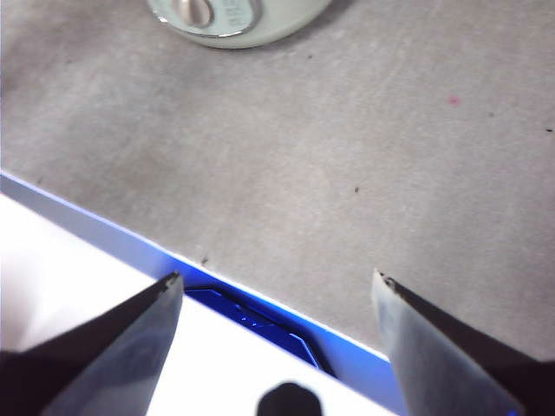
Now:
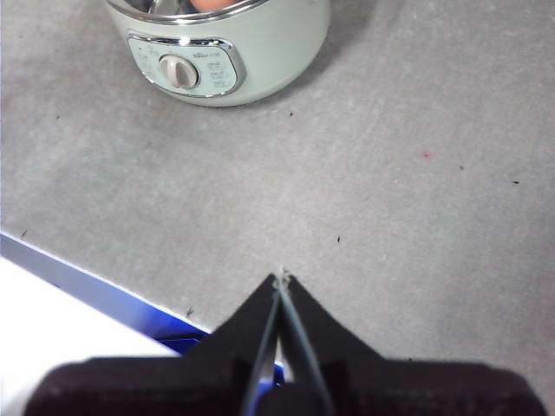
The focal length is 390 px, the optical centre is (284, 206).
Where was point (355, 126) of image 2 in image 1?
[378, 69]
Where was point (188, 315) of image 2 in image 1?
[203, 264]
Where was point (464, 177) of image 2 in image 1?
[493, 124]
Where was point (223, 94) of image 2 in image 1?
[238, 33]
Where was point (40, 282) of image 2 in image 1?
[57, 228]
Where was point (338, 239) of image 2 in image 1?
[356, 190]
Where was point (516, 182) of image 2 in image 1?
[549, 130]
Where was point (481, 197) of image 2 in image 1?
[511, 146]
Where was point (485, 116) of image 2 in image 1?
[520, 59]
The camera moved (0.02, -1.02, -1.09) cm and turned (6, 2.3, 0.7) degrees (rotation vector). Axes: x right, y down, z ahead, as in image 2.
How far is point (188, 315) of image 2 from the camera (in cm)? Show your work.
Match in image 1: (203, 264)
Lens distortion: small
Without the rotation = (203, 264) rotated by (-6, -2.3, -0.7) degrees = (186, 308)
Disparity in y = 308 - 315 = -7 px, too small to triangulate
Depth: about 37.5 cm
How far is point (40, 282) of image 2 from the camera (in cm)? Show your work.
Match in image 1: (57, 228)
Lens distortion: small
Without the rotation = (57, 228) rotated by (-6, -2.3, -0.7) degrees = (33, 273)
Disparity in y = 273 - 282 = -9 px, too small to triangulate
Depth: about 40.4 cm
